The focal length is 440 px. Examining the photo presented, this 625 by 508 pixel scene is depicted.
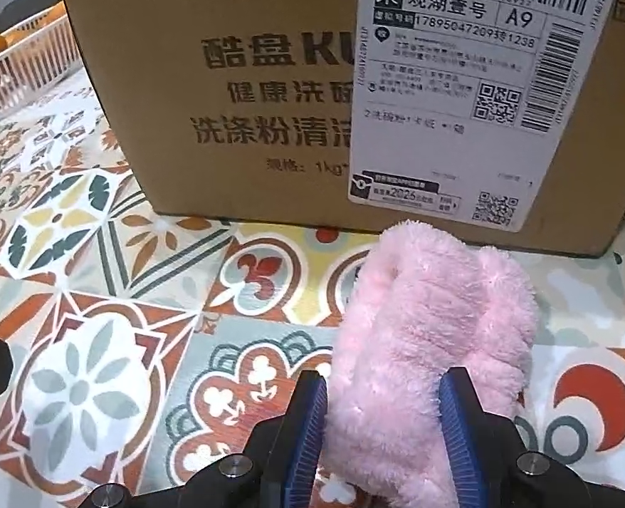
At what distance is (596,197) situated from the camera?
0.468ft

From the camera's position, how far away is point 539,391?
0.443 ft

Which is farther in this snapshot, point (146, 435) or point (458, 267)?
point (146, 435)

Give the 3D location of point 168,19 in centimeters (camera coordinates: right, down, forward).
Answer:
(-5.4, -8.2, 13.5)

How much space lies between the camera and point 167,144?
18.4cm

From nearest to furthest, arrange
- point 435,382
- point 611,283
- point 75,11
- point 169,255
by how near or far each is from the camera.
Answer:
point 435,382
point 75,11
point 611,283
point 169,255

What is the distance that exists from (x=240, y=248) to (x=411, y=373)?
4.46 inches

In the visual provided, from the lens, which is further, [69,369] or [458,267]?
[69,369]

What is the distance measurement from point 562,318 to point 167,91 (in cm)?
18.2

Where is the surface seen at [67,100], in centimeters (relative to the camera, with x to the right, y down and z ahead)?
(-26.1, -15.7, 38.8)

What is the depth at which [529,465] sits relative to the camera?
7.0 centimetres

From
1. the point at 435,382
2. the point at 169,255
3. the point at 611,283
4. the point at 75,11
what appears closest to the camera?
the point at 435,382

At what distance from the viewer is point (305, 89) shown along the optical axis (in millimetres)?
145

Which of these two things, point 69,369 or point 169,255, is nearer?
point 69,369

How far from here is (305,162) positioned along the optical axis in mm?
172

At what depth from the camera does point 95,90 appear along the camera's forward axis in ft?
0.555

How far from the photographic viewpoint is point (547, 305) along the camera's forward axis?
158 mm

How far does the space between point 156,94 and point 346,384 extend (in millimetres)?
132

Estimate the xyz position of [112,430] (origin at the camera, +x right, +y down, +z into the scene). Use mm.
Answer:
(-80, 67, 150)

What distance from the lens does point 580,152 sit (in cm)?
13.0

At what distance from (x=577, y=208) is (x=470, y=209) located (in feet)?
0.145

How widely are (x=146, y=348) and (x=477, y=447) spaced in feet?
0.459

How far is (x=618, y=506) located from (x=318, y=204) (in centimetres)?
15.8
